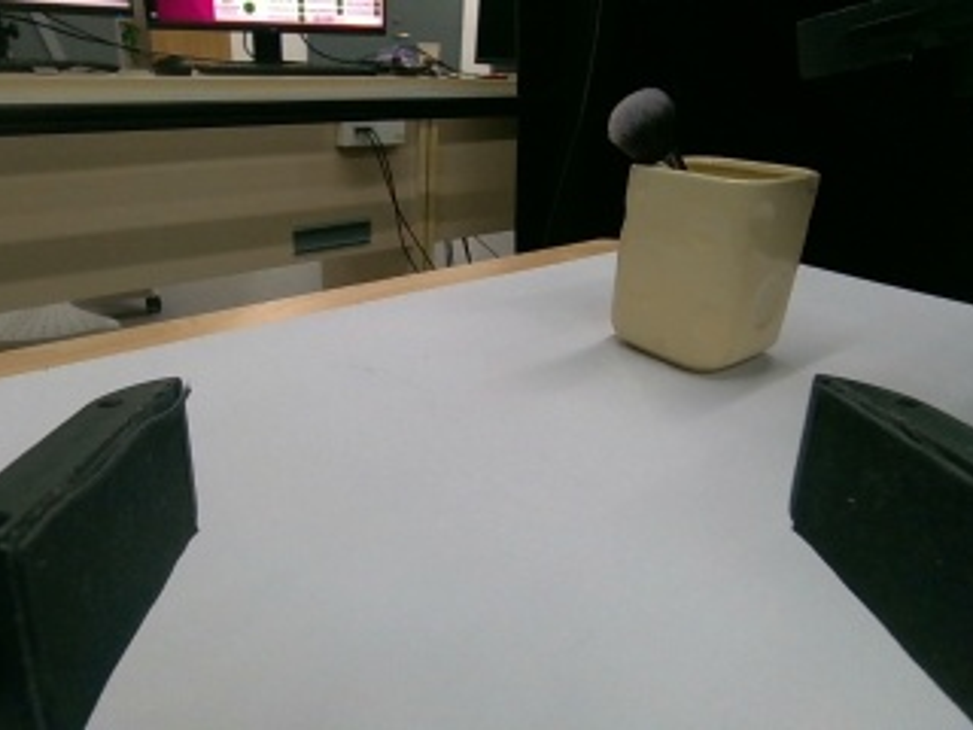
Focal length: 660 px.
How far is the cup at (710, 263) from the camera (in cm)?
36.5
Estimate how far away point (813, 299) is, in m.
0.506
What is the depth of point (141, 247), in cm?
138.3
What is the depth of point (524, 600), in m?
0.218
